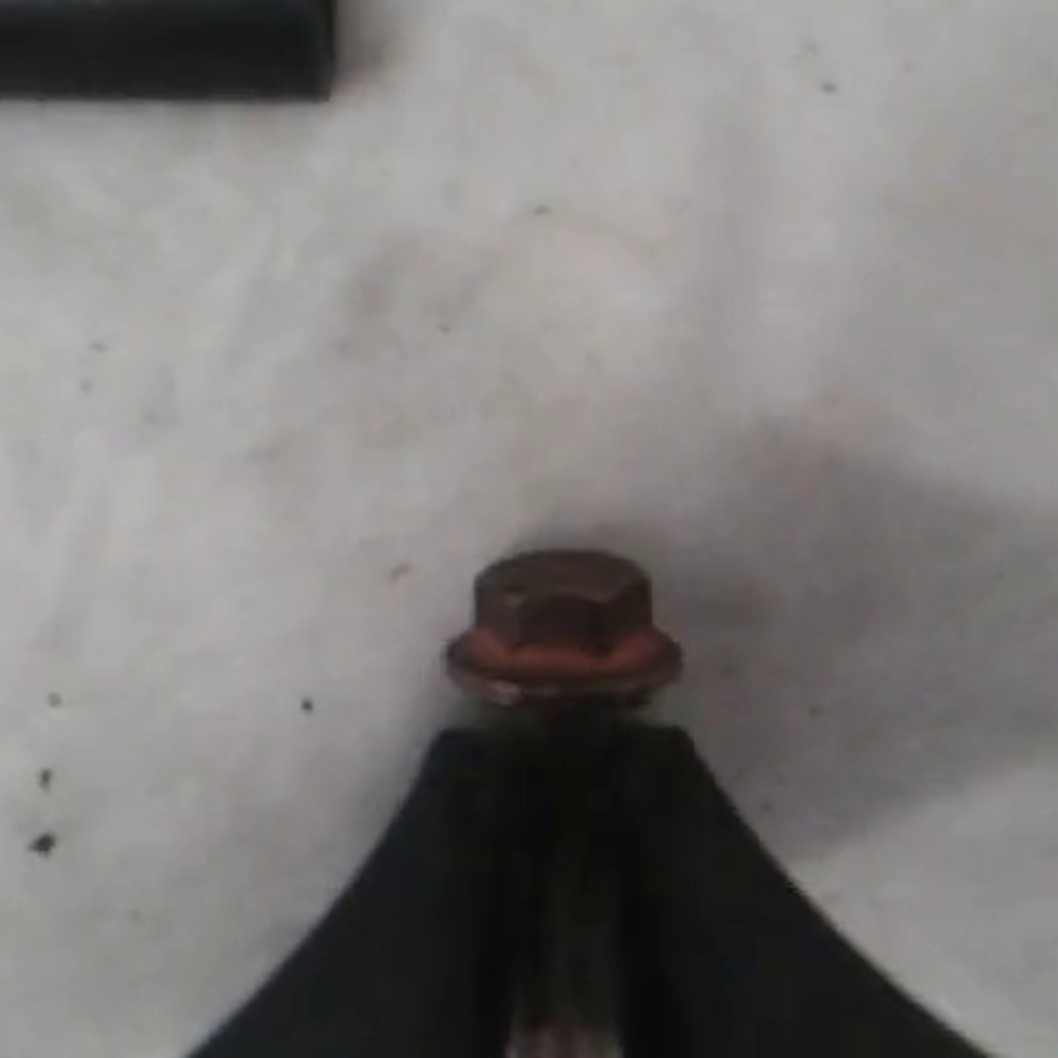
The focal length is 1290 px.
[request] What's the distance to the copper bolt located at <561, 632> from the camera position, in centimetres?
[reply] 11 cm
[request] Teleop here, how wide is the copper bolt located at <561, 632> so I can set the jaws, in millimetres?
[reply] 16 mm
